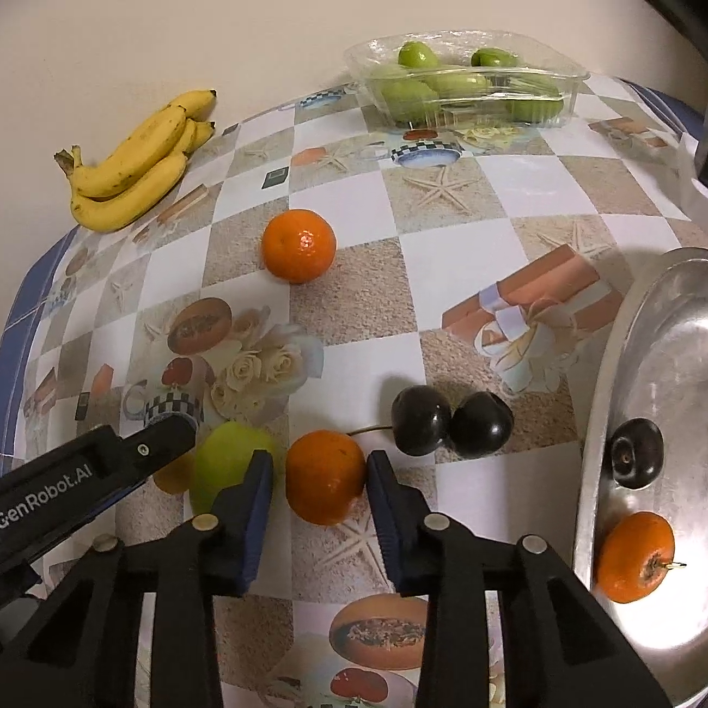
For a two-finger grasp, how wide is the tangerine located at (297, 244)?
About 1.5 inches.
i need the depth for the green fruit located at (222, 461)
About 5.1 inches.
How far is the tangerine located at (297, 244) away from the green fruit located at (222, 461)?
About 4.2 inches.
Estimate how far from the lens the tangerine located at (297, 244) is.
About 6.2 inches.
